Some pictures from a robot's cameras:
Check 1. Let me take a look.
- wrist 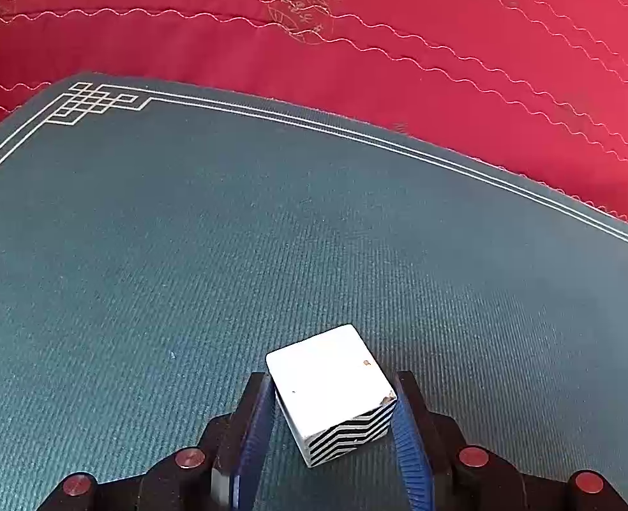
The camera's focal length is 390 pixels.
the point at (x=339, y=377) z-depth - 11.1 centimetres
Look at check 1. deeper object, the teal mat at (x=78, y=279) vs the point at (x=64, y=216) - the point at (x=64, y=216)
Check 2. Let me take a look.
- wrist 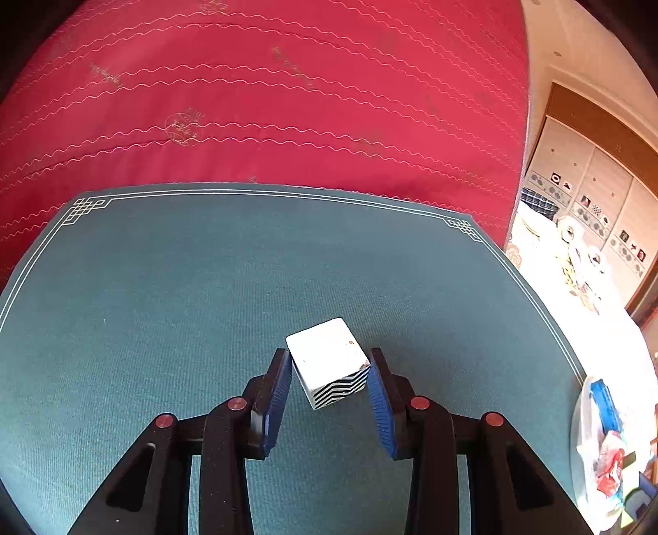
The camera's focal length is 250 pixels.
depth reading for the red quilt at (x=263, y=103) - 30.6 centimetres
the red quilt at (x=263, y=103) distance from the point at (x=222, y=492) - 43.4 centimetres
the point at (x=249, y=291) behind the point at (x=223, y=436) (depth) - 14.0 centimetres
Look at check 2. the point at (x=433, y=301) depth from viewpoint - 25.1 centimetres
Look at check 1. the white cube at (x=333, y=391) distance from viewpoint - 10.9 centimetres
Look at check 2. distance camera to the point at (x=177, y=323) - 16.1 centimetres
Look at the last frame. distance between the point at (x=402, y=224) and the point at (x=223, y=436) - 35.5 centimetres
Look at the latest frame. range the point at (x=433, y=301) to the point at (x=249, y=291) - 18.1 centimetres
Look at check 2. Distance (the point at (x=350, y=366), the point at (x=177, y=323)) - 13.1 centimetres
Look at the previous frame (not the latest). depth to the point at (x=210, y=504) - 6.5 centimetres
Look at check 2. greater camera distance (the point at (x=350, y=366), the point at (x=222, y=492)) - the point at (x=350, y=366)
